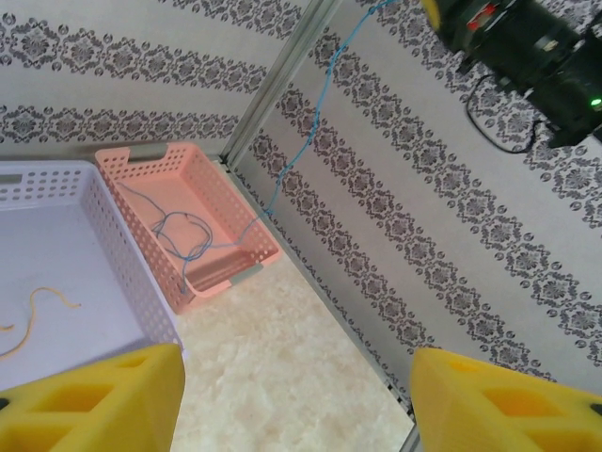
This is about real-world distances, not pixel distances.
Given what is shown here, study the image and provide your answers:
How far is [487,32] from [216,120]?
63.6 centimetres

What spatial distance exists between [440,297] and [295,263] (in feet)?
1.05

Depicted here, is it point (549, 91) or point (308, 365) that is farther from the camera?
point (308, 365)

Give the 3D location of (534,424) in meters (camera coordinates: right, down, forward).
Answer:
(0.039, 0.032, 0.060)

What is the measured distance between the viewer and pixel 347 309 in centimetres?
84.4

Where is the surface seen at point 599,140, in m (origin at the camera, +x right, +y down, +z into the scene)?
(0.227, -0.066, 0.272)

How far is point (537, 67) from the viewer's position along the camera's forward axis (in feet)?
0.93

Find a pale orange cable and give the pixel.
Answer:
[33,308]

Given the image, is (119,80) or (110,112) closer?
(119,80)

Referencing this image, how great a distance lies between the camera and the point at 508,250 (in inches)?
24.46

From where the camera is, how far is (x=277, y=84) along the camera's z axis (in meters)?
0.82

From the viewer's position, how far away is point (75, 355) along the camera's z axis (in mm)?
459

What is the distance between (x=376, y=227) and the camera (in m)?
0.76

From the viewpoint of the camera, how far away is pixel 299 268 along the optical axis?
853 millimetres

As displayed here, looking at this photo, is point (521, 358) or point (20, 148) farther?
point (521, 358)

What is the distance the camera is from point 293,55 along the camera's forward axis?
2.537 ft

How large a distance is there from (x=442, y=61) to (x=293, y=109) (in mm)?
322

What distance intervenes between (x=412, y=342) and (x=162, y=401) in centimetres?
76.0
